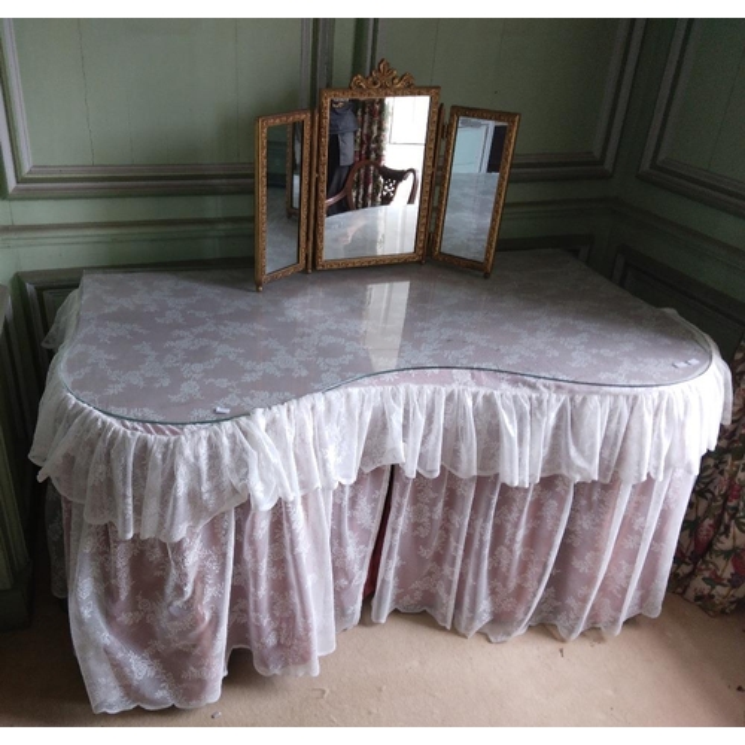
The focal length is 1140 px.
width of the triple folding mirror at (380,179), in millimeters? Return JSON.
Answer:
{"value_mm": 539}
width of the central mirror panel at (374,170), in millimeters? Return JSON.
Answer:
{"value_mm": 236}
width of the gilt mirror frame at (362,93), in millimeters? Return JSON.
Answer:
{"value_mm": 237}
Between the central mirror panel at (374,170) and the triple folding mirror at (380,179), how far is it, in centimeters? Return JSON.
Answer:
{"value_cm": 2.9}
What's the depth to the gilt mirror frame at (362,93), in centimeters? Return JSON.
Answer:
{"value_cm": 226.2}
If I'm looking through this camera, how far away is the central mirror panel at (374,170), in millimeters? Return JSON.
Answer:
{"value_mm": 2336}
